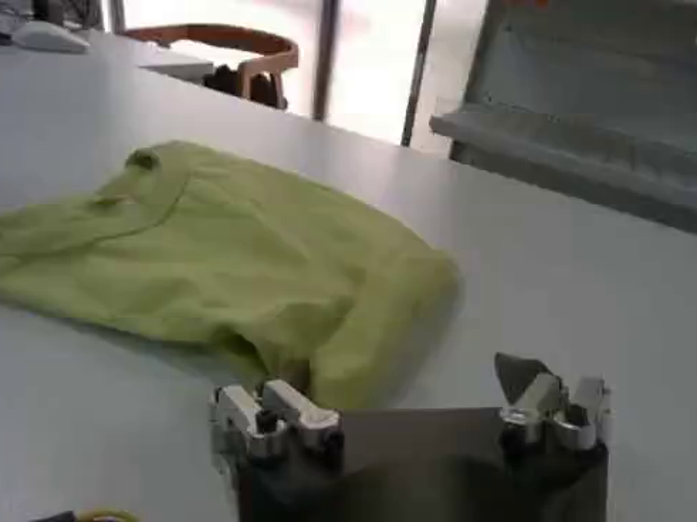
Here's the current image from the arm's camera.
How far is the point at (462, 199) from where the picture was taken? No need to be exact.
Around 19 in.
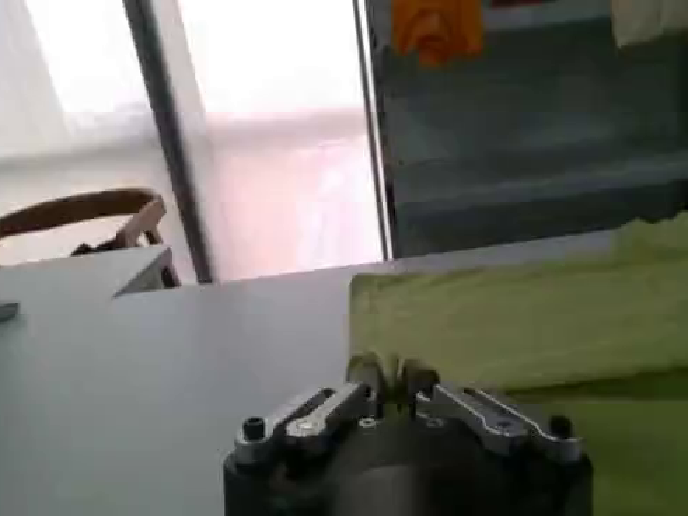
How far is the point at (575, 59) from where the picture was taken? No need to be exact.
Around 50 in.
